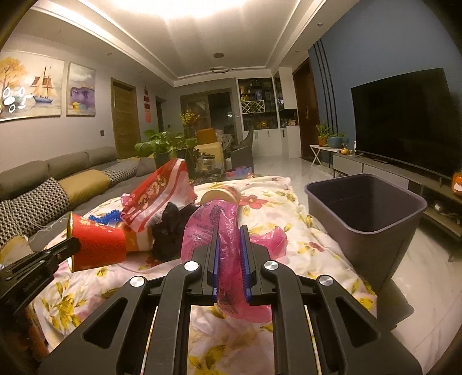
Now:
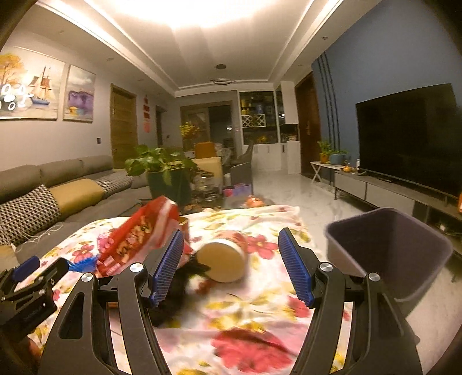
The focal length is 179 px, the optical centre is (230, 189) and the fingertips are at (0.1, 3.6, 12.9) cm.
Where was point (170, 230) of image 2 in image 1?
[180, 180]
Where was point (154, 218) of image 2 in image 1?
[168, 174]
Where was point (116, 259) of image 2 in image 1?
[137, 208]
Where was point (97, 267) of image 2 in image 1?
[121, 216]
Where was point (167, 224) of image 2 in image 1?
[178, 176]
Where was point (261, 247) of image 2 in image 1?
[252, 202]
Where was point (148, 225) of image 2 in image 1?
[163, 180]
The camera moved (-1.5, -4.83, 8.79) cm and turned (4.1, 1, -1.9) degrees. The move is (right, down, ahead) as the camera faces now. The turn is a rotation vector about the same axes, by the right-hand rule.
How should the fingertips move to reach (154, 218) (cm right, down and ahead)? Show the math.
Match in image 1: (168, 174)
Lens distortion: too large to triangulate
Depth by eye ~ 22.5 cm
Right of the camera ~ -10.2 cm
Down from the camera ~ 3.9 cm
From the fingertips = (right, down, depth) - fingertips = (-10.2, 3.9, 22.5) - (0.1, 3.6, 12.9) = (-10.3, 0.3, 9.6) cm
Between the fingers? no
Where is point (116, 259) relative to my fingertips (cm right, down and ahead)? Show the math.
Match in image 1: (137, 208)
Lens distortion: too large to triangulate
Depth by eye ~ 19.9 cm
Right of the camera ~ -16.0 cm
Down from the camera ~ 9.9 cm
From the fingertips = (right, down, depth) - fingertips = (-16.0, 9.9, 19.9) - (0.1, 3.6, 12.9) = (-16.1, 6.3, 7.0) cm
Between the fingers? no
